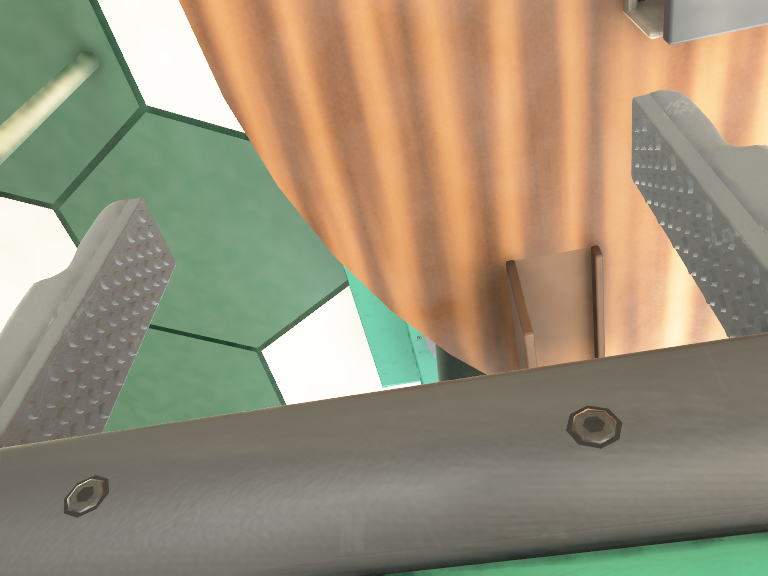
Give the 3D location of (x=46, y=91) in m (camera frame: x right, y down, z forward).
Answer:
(-0.508, -0.296, 0.979)

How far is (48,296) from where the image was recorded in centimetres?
12.4

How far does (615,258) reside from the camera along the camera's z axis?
1.581ft

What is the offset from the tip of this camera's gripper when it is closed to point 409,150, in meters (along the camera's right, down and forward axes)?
(0.017, -0.067, 0.278)

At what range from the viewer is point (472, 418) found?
0.206 feet

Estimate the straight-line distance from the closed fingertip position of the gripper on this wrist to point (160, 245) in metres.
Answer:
0.055

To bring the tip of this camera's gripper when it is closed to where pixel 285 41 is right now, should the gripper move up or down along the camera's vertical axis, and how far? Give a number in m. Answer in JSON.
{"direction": "up", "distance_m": 0.123}

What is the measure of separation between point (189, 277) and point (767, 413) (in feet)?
4.729

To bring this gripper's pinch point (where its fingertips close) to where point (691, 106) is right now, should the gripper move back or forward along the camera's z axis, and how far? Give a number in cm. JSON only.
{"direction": "back", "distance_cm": 2.3}

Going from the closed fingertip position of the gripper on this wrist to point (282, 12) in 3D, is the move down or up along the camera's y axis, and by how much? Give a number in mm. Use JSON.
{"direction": "up", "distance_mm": 136}

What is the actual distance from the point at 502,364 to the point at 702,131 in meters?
0.445

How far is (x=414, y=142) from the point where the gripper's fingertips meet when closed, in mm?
284

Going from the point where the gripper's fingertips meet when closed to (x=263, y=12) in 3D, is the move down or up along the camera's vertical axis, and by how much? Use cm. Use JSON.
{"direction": "up", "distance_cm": 13.6}

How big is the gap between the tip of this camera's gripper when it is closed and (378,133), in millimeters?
281

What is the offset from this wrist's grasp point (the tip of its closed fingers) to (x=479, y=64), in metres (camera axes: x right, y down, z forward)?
(0.058, -0.112, 0.243)

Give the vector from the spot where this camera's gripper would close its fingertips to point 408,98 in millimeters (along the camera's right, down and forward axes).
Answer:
(15, -95, 256)

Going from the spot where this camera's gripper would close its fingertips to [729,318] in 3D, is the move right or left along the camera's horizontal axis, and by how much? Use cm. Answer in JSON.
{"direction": "right", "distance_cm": 5.5}

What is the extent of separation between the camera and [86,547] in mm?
61

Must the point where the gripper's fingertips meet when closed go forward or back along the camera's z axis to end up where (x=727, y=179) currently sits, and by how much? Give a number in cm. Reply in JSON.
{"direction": "back", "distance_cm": 4.6}

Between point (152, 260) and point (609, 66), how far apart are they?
1.095ft
